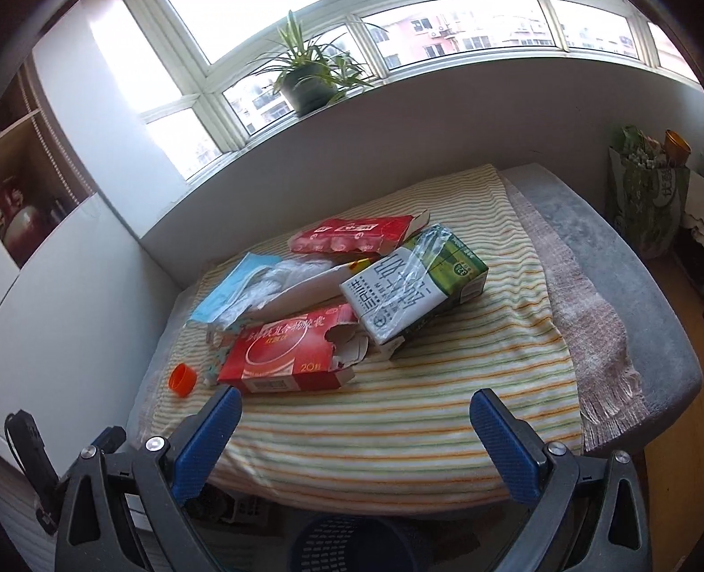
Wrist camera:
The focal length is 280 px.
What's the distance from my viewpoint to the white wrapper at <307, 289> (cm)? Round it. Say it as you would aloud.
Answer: twenty-nine centimetres
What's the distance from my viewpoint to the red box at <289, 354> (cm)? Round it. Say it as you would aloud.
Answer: twenty-four centimetres
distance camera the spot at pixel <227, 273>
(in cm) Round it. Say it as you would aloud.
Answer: fifty-two centimetres
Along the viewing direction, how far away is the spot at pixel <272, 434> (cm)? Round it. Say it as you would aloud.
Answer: twenty-one centimetres
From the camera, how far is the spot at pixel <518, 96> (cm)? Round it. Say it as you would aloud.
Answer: thirty-one centimetres
